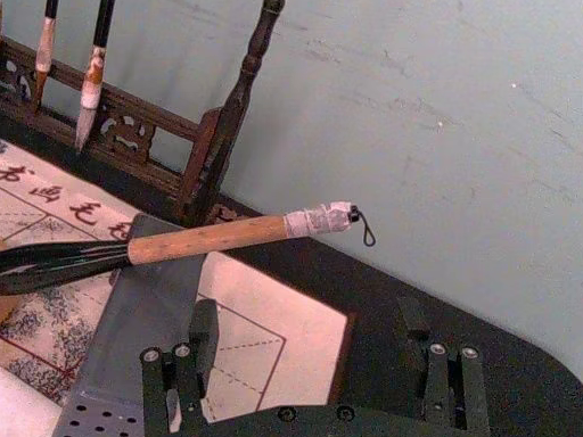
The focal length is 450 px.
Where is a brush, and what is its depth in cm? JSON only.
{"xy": [92, 79], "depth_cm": 30.2}
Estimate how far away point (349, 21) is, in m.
0.37
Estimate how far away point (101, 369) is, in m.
0.18
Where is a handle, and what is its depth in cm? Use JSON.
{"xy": [326, 219], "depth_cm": 21.6}
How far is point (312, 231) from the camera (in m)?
0.22
